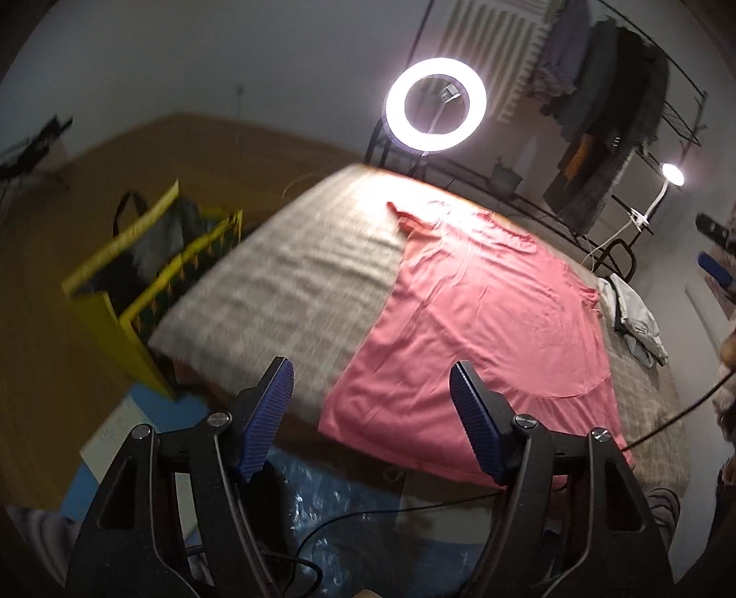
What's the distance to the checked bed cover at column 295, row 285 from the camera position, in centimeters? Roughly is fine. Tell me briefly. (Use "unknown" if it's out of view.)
Maybe 35 centimeters.
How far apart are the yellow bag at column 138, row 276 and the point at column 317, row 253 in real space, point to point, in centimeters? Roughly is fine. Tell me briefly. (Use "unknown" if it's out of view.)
Roughly 33 centimeters in a straight line.
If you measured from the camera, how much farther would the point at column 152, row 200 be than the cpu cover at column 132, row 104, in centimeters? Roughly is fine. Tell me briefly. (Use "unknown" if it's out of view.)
unknown
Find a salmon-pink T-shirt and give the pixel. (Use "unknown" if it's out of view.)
column 483, row 322
